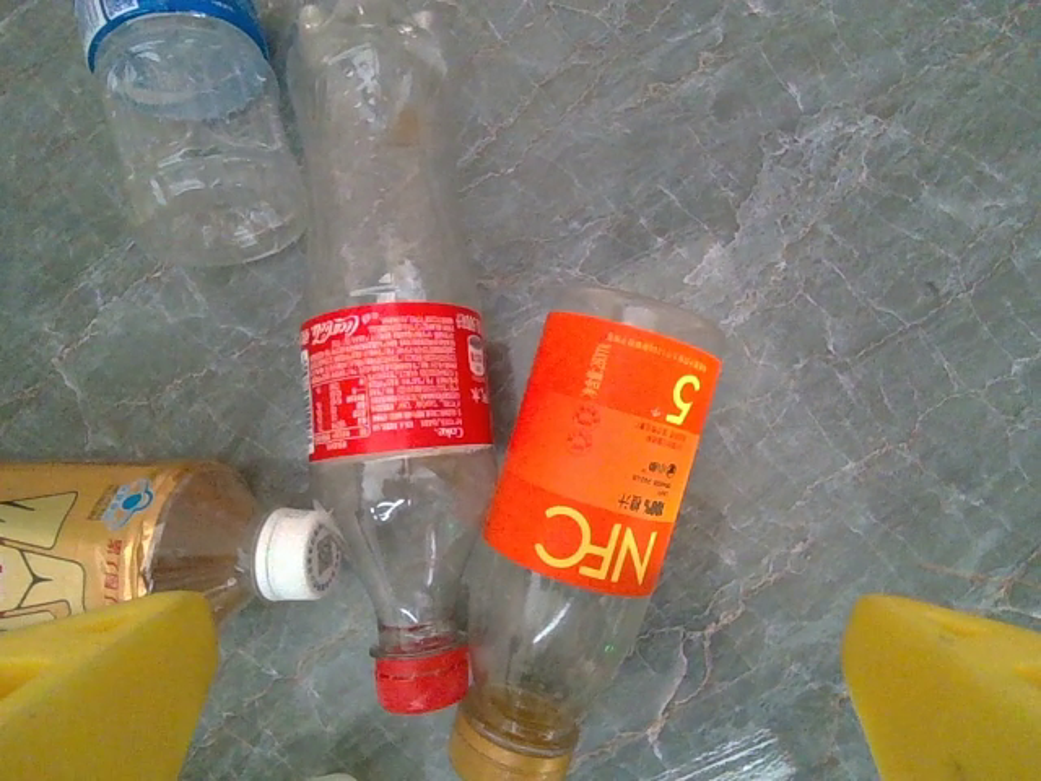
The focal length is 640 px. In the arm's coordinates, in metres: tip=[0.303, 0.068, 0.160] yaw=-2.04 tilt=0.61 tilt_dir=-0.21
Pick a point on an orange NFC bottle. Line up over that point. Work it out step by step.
Orange NFC bottle: pixel (627, 366)
Spot straight below the gripper: (584, 549)
Gap right in the picture ≈ 0.013 m
Gap up in the picture ≈ 0.052 m
Picture right, in the arm's axes = (cos(yaw), sin(yaw)) = (cos(-2.04), sin(-2.04)) = (-0.452, -0.892)
Picture up, in the arm's axes = (-sin(yaw), cos(yaw)) = (0.892, -0.452)
Move = gap right · picture right + gap up · picture up = 0.013 · (-0.452, -0.892) + 0.052 · (0.892, -0.452) = (0.041, -0.035) m
New position = tip + move = (0.303, 0.068) + (0.041, -0.035) = (0.344, 0.033) m
Distance to move = √(0.041² + (-0.035)²) = 0.054 m
Lined up to begin with (within 0.02 m)? 0.054 ≥ 0.02, so no
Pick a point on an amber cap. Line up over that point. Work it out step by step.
Amber cap: pixel (479, 757)
Spot straight below the gripper: (584, 549)
Gap right in the picture ≈ -0.035 m
Gap up in the picture ≈ -0.065 m
Picture right, in the arm's axes = (cos(yaw), sin(yaw)) = (cos(-2.04), sin(-2.04)) = (-0.452, -0.892)
Picture up, in the arm's axes = (-sin(yaw), cos(yaw)) = (0.892, -0.452)
Move = gap right · picture right + gap up · picture up = -0.035 · (-0.452, -0.892) + (-0.065) · (0.892, -0.452) = (-0.042, 0.061) m
New position = tip + move = (0.303, 0.068) + (-0.042, 0.061) = (0.261, 0.129) m
Distance to move = √((-0.042)² + 0.061²) = 0.074 m
Lined up to begin with (within 0.02 m)? 0.074 ≥ 0.02, so no
